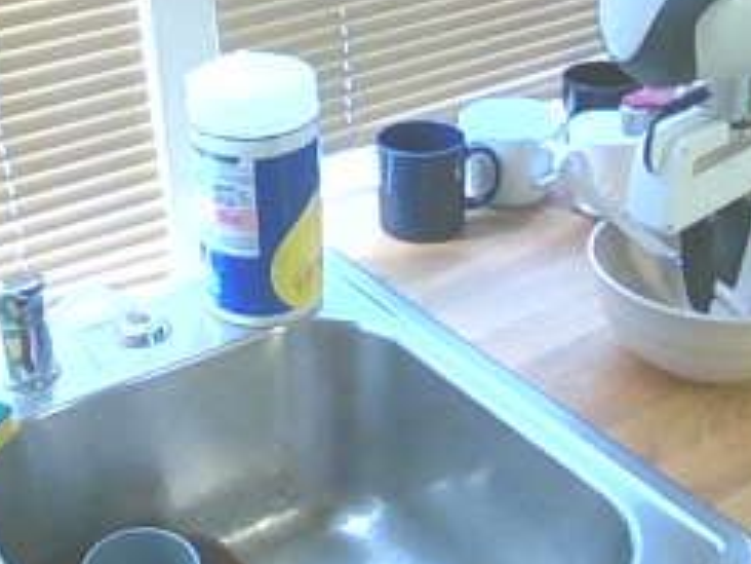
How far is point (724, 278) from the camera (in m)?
0.974
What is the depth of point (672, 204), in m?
0.860
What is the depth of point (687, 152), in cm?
85.6
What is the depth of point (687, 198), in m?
0.872
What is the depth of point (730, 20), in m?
0.740
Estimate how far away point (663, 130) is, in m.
0.856
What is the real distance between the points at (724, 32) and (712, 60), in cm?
2.0
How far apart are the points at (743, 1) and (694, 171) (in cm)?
17.1
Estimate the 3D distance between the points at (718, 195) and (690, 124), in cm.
6.9
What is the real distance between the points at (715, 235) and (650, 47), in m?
0.245
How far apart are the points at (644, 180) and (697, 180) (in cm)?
4.2
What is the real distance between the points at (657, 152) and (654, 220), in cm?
4.9
